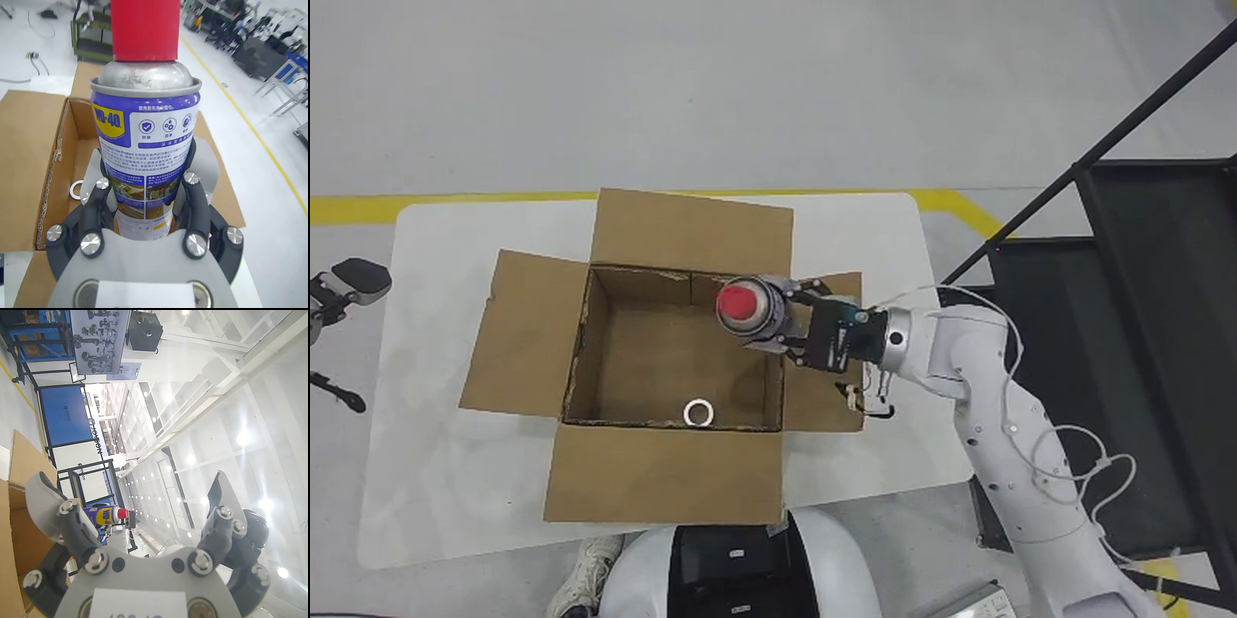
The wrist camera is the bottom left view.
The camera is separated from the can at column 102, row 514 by 0.4 m.
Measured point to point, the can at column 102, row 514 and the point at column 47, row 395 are 3.9 m apart.
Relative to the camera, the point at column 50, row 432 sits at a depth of 3.0 m.
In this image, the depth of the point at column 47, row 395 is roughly 3.1 m.
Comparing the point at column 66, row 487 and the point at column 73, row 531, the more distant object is the point at column 66, row 487.
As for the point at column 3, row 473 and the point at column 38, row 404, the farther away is the point at column 38, row 404.
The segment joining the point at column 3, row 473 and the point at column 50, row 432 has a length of 3.2 m.
